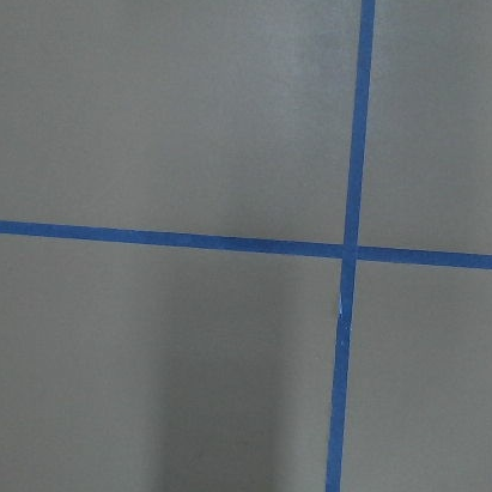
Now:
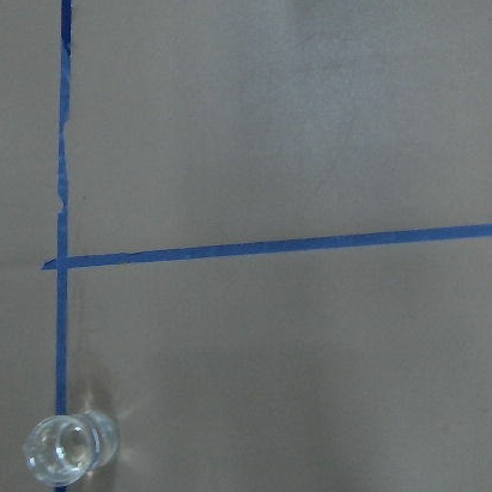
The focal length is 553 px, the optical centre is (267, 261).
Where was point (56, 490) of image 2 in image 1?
out of view
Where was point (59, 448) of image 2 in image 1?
out of view
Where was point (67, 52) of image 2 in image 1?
out of view
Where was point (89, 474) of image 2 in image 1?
out of view
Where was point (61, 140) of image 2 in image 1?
out of view
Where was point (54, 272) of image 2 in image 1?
out of view
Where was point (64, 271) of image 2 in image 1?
out of view
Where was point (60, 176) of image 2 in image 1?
out of view
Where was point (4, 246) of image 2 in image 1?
out of view
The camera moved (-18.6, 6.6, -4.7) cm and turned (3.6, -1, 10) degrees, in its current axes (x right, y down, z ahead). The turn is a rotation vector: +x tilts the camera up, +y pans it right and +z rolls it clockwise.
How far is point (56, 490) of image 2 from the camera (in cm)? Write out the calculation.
Same point in image 1: out of view, so can't triangulate
Depth ≈ 46.4 cm
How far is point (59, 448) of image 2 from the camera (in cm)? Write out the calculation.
Same point in image 1: out of view, so can't triangulate
Depth ≈ 46.0 cm
